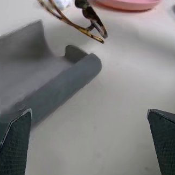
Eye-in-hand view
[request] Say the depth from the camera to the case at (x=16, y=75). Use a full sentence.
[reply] The estimated depth of the case at (x=16, y=75) from the camera is 9.9 in.
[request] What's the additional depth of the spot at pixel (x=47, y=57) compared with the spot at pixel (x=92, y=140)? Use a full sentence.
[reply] With the spot at pixel (x=92, y=140) set to zero depth, the spot at pixel (x=47, y=57) sits at 3.5 in.
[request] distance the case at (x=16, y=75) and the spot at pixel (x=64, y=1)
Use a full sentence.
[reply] The vector from the case at (x=16, y=75) to the spot at pixel (x=64, y=1) has a length of 9.1 in.
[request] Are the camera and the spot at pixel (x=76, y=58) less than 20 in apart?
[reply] yes
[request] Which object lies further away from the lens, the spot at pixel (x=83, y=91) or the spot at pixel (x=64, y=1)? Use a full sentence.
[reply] Given the spot at pixel (x=83, y=91) and the spot at pixel (x=64, y=1), the farther one from the lens is the spot at pixel (x=64, y=1).
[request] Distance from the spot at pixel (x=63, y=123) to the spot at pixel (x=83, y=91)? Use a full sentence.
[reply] Measured in 3D, the distance from the spot at pixel (x=83, y=91) to the spot at pixel (x=63, y=123) is 2.2 in.
